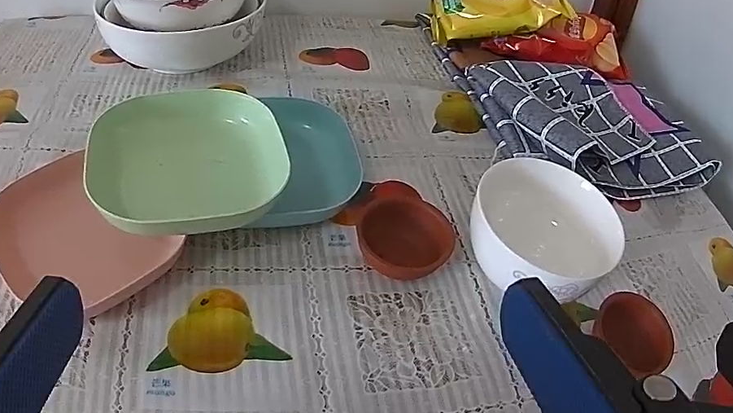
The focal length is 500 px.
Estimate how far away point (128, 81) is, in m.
0.518
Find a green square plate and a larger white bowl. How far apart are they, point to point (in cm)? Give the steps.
Green square plate: pixel (181, 162), depth ≈ 37.9 cm
Larger white bowl: pixel (199, 48), depth ≈ 49.1 cm
Gap in the image plane ≈ 10.9 cm
Depth gap = 49.1 − 37.9 = 11.2 cm
Distance = √(gap in the image plane² + depth gap²) = √(10.9² + 11.2²) = 15.6 cm
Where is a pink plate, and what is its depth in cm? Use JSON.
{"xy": [41, 228], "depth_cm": 34.4}
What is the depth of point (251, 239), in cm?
36.6
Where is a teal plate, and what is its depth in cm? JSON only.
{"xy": [325, 177], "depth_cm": 41.9}
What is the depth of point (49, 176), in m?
0.370
